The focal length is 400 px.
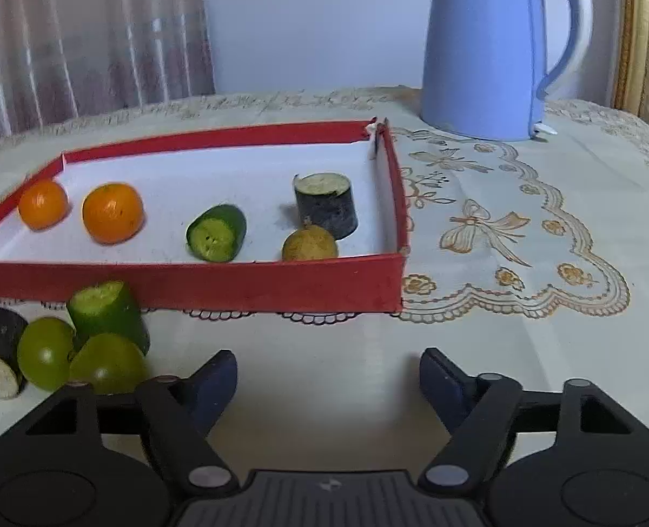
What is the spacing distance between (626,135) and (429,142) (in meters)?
0.34

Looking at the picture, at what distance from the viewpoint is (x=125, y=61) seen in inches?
39.44

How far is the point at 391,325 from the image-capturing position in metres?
0.18

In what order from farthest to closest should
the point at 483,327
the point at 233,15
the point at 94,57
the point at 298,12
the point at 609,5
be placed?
the point at 233,15
the point at 298,12
the point at 94,57
the point at 609,5
the point at 483,327

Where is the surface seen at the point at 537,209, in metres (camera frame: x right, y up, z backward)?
(0.158, 0.040, -0.270)

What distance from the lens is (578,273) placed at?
0.21m

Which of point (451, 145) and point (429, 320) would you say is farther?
point (451, 145)

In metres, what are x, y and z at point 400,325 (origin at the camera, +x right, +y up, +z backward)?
(0.035, -0.029, -0.185)

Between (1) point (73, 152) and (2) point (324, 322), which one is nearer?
(2) point (324, 322)

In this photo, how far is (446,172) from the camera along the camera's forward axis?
0.32 meters

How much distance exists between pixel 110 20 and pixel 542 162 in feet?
3.78

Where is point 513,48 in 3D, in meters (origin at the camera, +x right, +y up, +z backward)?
(0.197, 0.225, -0.347)

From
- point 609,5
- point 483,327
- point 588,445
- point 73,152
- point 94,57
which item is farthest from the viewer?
point 94,57

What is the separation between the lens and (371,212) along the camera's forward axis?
0.27 metres

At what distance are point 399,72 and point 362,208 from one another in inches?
35.42

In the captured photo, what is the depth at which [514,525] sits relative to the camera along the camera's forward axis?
42 mm

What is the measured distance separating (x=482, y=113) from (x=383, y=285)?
308 millimetres

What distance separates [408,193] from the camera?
292mm

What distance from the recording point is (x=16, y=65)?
0.71 m

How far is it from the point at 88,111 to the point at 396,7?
0.87m

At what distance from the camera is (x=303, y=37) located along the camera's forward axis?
41.51 inches

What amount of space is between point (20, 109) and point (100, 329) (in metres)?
1.02

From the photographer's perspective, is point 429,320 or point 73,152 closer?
point 429,320
